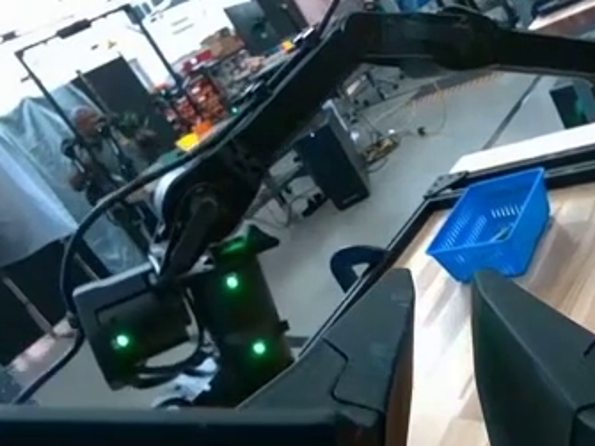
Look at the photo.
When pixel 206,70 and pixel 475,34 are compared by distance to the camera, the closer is pixel 475,34.
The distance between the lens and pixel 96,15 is 16ft.
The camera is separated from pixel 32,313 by 16ft.
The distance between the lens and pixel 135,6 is 16ft.
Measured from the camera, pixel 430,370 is 2ft away.
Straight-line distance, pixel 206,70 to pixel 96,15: 4ft.
